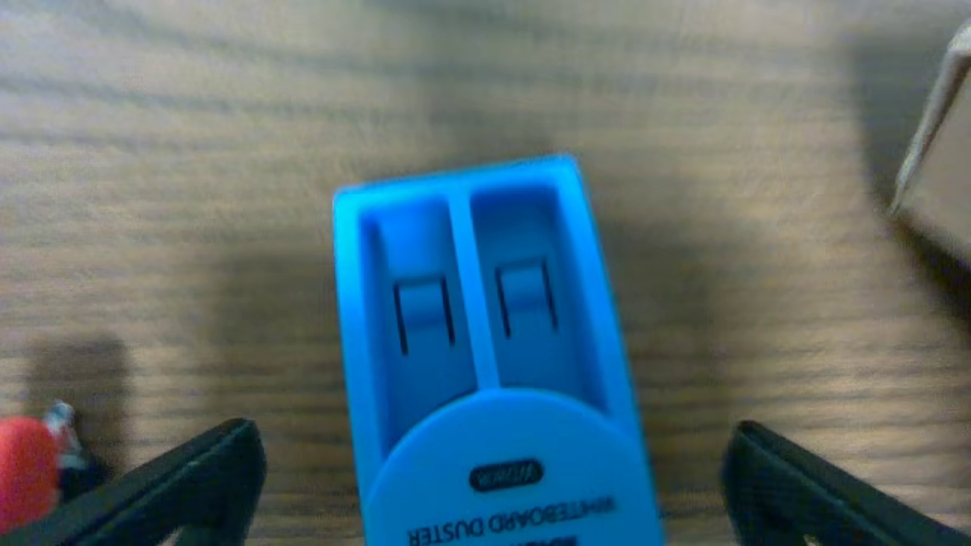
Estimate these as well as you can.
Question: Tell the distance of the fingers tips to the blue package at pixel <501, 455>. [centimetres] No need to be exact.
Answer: approx 1 cm

